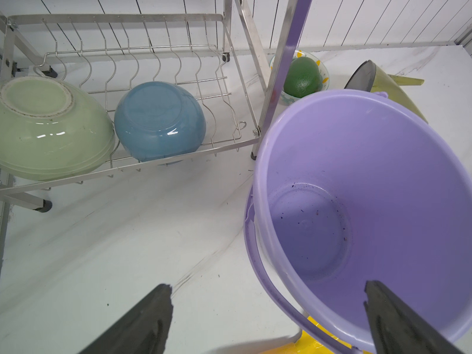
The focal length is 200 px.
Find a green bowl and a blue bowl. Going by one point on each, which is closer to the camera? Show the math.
Green bowl: at (44, 132), depth ≈ 19.2 cm
Blue bowl: at (160, 126), depth ≈ 24.0 cm
Depths: 19.2 < 24.0
Answer: green bowl
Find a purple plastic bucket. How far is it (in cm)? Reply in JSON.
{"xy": [370, 176], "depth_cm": 26.3}
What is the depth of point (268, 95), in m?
0.218
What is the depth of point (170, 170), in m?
0.317
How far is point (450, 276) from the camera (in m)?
0.171
